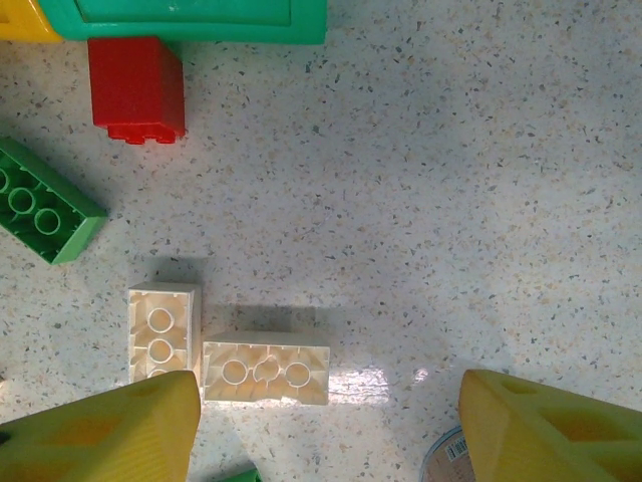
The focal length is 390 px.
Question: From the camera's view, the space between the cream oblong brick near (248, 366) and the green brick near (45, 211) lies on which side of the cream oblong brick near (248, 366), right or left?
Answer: left

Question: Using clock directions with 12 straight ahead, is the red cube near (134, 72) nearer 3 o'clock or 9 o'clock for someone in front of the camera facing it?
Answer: 3 o'clock

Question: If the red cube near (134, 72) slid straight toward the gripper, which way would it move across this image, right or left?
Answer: right

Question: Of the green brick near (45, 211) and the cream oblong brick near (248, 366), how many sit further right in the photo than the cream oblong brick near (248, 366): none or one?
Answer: none

